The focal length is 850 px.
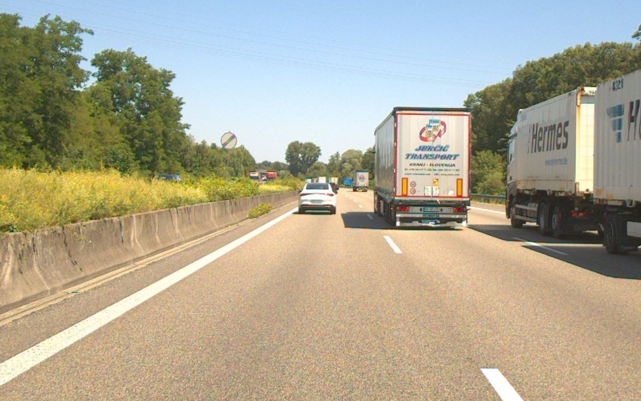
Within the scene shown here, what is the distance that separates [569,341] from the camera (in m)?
8.35

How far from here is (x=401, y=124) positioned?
2709cm

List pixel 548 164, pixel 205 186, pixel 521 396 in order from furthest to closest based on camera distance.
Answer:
pixel 205 186
pixel 548 164
pixel 521 396

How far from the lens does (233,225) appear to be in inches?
1166

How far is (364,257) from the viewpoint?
705 inches

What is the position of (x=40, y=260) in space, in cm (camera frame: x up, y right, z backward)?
(-76, -374, -1156)

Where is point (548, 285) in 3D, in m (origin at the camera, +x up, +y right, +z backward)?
(-1.24, 3.48, -12.93)

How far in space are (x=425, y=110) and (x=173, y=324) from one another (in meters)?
18.8

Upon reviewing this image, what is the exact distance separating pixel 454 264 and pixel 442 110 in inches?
456

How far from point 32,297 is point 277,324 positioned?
3.46m

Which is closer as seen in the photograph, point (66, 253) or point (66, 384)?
point (66, 384)

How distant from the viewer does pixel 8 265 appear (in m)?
10.5

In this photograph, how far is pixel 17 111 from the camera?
240 feet

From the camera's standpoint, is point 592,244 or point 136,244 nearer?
point 136,244

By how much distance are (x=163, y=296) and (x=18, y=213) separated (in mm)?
2126

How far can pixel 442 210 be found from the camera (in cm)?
2723

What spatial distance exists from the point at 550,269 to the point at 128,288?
24.7ft

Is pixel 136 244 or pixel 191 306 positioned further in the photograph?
pixel 136 244

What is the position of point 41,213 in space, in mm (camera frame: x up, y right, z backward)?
(-167, -3775, -11713)

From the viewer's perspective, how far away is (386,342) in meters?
8.30

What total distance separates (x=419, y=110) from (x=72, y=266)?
1620 centimetres

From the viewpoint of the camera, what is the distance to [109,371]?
6953 mm

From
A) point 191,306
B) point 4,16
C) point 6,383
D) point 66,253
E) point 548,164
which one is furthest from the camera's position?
point 4,16
